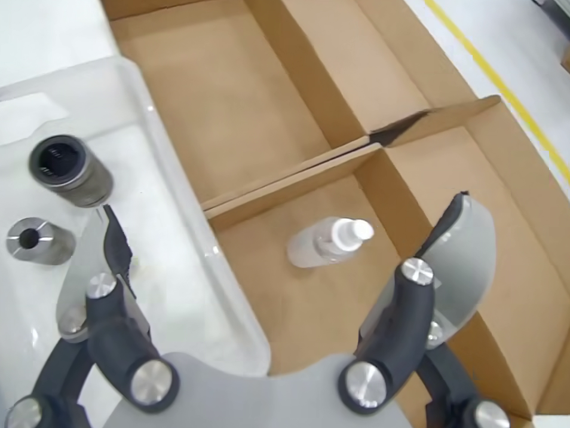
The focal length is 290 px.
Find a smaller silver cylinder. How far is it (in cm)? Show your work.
Pixel: (38, 241)
Endpoints: (37, 262), (44, 219)
Size in pixels = √((44 - 37)² + (262 - 219)²) = 44 px
Physical size ≈ 3.8 cm
Depth = focal length · physical size / size in pixels = 290 · 3.8 / 44 = 25.0 cm
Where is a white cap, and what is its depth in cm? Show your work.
Pixel: (349, 234)
Endpoints: (332, 234), (373, 234)
Size in pixels = 373 - 332 = 41 px
Physical size ≈ 3.2 cm
Depth = focal length · physical size / size in pixels = 290 · 3.2 / 41 = 22.6 cm
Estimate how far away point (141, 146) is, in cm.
33.5
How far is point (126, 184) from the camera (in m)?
0.319
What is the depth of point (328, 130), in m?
0.373
